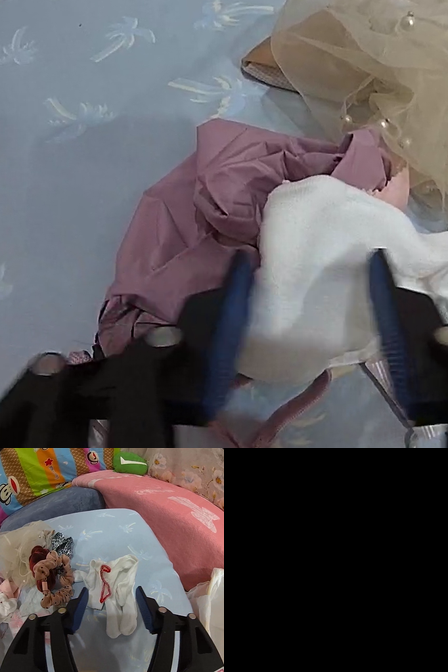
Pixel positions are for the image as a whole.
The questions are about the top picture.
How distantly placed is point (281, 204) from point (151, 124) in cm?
12.6

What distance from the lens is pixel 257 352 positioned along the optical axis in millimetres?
120

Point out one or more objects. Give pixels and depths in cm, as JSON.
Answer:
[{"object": "white cloth", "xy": [336, 253], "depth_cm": 11.8}, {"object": "mauve garment", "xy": [205, 214], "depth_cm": 15.3}]

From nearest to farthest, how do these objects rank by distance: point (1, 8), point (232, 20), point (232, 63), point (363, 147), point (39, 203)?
point (363, 147), point (39, 203), point (232, 63), point (232, 20), point (1, 8)

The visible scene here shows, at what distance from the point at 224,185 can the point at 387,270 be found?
68 mm

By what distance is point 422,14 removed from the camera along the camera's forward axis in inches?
4.19

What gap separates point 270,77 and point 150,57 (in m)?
0.083

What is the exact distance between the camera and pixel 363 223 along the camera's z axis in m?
0.120

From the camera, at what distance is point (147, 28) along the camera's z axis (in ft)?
0.854

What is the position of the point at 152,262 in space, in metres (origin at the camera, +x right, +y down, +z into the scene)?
(-0.026, 0.014, 0.145)

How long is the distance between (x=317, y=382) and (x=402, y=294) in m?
0.079

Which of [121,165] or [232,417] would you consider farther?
[121,165]

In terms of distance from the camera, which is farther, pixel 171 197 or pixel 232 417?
pixel 171 197

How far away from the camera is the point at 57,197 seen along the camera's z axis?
20.1 cm

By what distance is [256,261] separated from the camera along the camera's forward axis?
0.117 meters

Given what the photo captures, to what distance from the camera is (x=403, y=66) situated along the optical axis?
12.3cm

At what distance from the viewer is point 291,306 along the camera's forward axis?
4.53 inches

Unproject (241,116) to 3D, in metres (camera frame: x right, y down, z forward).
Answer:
(0.009, -0.059, 0.217)
